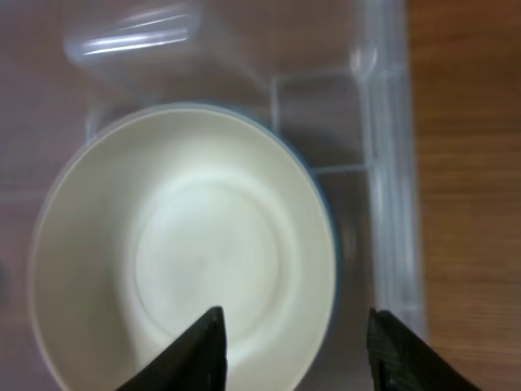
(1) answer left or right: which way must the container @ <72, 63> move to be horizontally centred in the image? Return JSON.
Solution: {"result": "right"}
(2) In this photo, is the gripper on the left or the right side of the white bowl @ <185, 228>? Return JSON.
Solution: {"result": "right"}
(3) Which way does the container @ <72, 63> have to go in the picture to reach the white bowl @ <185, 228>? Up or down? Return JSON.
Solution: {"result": "down"}
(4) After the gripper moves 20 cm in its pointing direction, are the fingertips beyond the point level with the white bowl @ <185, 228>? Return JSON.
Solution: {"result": true}
